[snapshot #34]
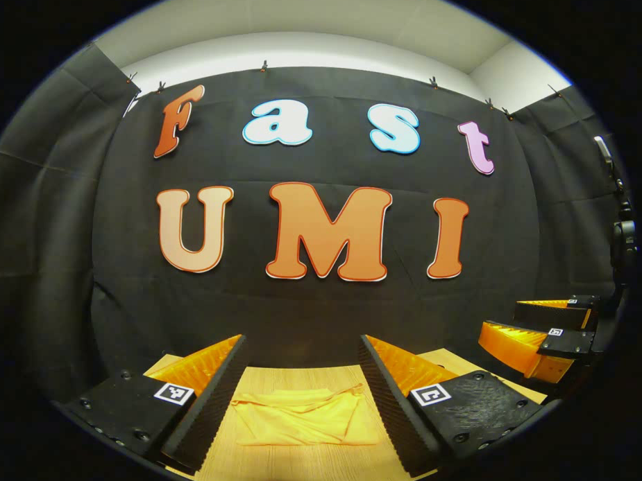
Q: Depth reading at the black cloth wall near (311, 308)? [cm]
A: 68.7
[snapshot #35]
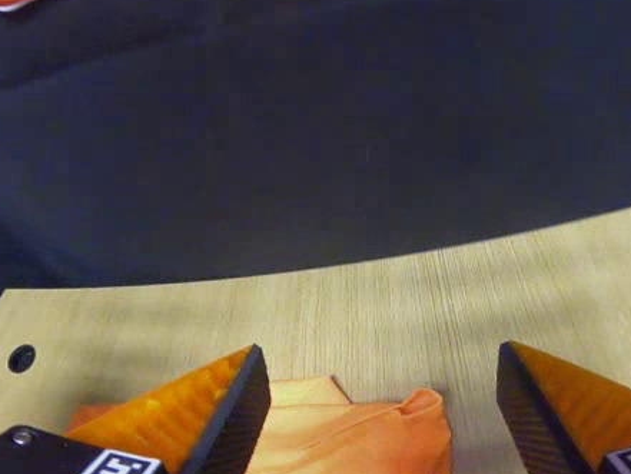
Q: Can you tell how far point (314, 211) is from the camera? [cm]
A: 41.0
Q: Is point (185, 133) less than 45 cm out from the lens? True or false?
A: true
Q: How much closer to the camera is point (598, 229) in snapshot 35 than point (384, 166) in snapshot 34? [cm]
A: 32.3
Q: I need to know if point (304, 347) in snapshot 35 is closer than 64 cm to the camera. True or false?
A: true
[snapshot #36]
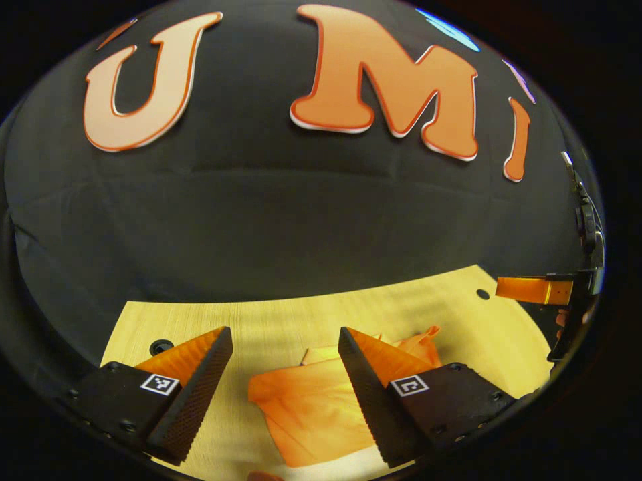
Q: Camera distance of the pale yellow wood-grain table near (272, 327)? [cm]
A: 40.0
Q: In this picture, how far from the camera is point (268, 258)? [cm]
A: 38.9
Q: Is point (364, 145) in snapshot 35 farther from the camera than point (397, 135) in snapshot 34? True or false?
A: false
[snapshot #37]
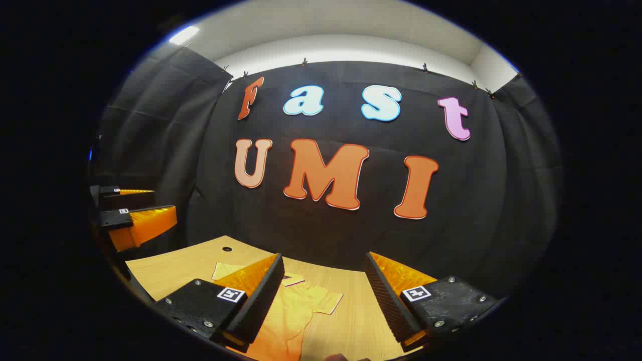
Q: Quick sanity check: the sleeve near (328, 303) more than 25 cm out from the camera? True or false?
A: true
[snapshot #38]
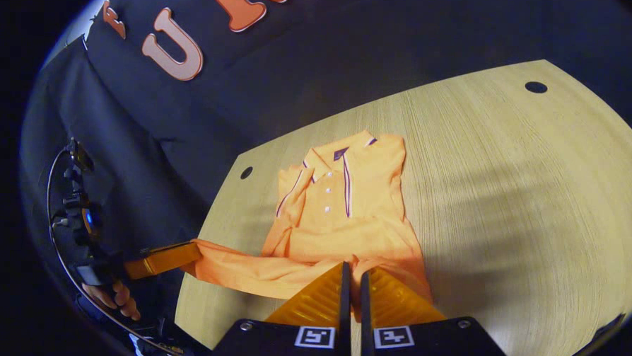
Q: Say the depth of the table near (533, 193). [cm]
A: 18.3
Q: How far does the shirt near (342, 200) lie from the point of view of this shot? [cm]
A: 36.4
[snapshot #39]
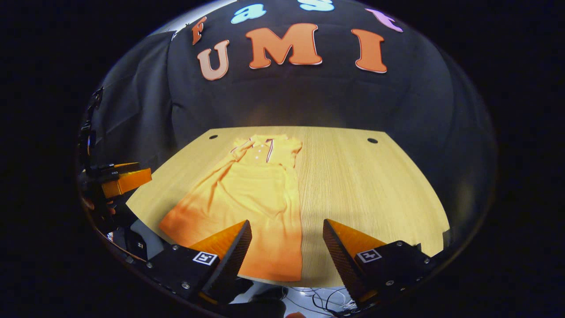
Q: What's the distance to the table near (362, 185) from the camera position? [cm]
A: 31.5
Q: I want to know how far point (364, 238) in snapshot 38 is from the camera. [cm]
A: 29.4
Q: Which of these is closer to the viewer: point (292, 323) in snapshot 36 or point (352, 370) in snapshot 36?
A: point (352, 370) in snapshot 36
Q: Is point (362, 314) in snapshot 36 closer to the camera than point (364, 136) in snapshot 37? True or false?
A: true
